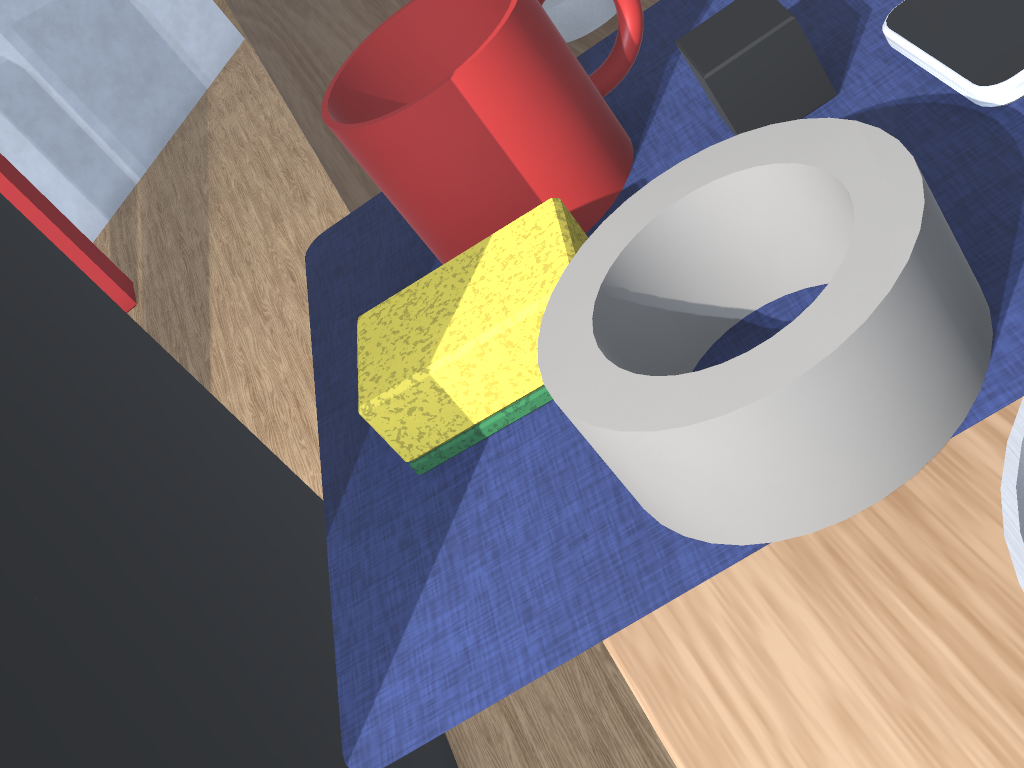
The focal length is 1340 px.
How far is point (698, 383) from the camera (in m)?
0.325
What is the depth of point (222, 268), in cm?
272.3
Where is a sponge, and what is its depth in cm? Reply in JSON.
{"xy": [465, 341], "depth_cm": 42.2}
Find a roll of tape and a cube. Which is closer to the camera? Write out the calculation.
Roll of tape: pixel (805, 387), depth ≈ 30.9 cm
Cube: pixel (756, 65), depth ≈ 44.9 cm
Compare the depths: 30.9 < 44.9
Answer: roll of tape
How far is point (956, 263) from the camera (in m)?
0.335
